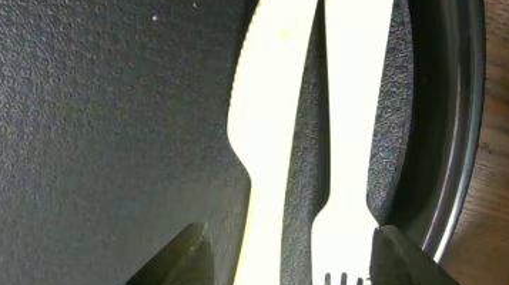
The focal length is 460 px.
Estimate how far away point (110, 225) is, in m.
0.170
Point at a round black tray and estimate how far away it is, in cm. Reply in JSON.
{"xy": [53, 37], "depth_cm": 14.7}
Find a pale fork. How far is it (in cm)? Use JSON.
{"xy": [360, 37], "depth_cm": 13.8}
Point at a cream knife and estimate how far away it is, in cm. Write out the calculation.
Position in the image: (273, 67)
Endpoints: (227, 132), (292, 140)
Apparent span = sqrt((292 - 227)**2 + (140 - 132)**2) = 65 px
Physical span ~ 2.2 cm
Depth = focal length * physical span / apparent span = 460 * 2.2 / 65 = 15.6 cm
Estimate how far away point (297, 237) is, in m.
0.166
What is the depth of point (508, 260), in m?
0.183
